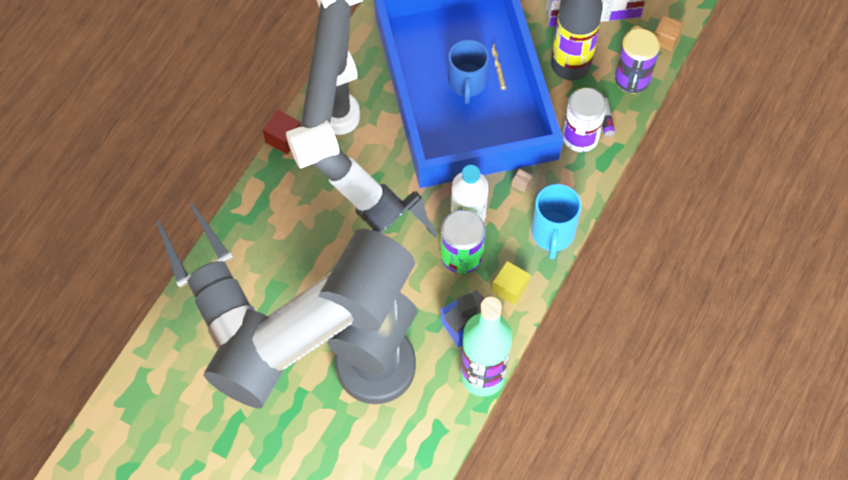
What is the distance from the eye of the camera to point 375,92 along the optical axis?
256.9cm

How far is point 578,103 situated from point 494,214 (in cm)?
24.5

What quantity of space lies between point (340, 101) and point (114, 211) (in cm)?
115.5

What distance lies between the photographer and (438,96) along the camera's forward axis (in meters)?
2.562

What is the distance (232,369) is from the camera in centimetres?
201.2

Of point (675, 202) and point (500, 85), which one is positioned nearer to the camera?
point (500, 85)

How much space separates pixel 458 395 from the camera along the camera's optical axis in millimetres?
2317

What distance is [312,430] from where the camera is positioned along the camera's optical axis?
2.290 metres

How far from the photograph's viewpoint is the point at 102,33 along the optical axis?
11.931 feet

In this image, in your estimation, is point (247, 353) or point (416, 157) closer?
point (247, 353)

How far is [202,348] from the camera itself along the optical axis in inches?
92.59

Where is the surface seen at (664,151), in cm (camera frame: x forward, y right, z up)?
(349.0, 60.7, 22.3)

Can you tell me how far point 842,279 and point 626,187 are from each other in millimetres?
565

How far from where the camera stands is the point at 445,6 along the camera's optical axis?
264.2 centimetres

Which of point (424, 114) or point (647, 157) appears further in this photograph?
point (647, 157)

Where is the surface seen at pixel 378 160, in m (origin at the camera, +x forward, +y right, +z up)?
(2.507, -0.083, 0.144)

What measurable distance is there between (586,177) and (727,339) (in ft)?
3.132
